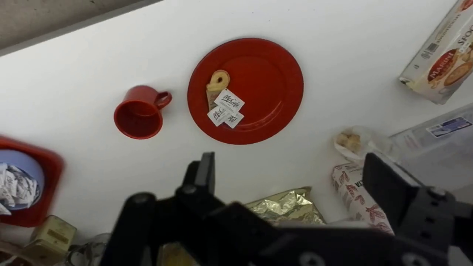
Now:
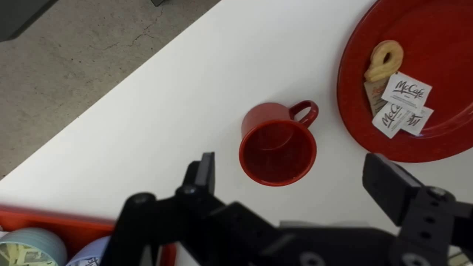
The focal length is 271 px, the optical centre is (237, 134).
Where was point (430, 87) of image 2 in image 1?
[243, 102]
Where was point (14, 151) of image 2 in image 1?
out of view
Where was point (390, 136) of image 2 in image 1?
[216, 125]
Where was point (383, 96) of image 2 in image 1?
[215, 101]
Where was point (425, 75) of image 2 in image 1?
[241, 95]
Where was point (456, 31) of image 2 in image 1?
[260, 75]
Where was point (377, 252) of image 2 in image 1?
on the gripper
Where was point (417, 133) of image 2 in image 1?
[233, 127]
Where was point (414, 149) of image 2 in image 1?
[229, 135]
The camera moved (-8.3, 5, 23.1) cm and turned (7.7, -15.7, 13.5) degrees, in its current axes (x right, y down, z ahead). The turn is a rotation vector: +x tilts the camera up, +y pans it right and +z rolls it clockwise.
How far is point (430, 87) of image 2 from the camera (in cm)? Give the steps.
Match in image 1: (243, 102)
Lens distortion: small
With the camera's turn undone = (243, 102) rotated by (-7.7, 15.7, -13.5) degrees = (315, 128)
Disparity in x = 315 - 430 = -115 px
Pixels from centre = 315 - 237 = 78 px
Depth = (focal length * move right - pixels from centre * move ahead) / disparity = (271 * (-8.3) - 78 * 23.1) / (-115) = (-2249.3 - 1801.8) / (-115) = -4051.1 / (-115) = 35.2 cm
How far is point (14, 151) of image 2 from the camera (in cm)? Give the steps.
Match in image 1: out of view, so can't triangulate
Estimated depth ~ 137.0 cm
